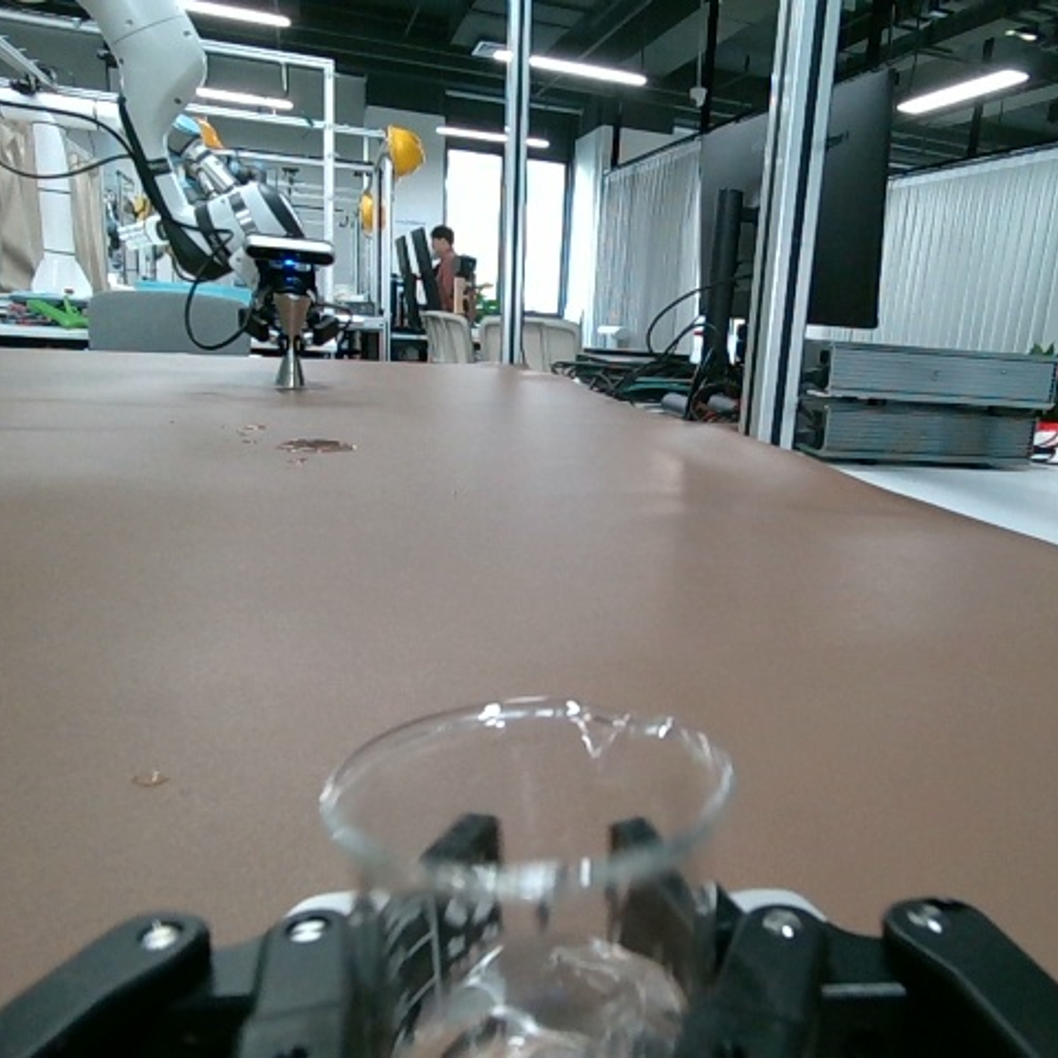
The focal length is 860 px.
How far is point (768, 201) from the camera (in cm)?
76.4
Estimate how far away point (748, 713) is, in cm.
26.8
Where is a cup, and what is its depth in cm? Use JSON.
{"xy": [525, 836], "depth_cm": 13.2}
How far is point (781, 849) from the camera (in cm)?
19.8
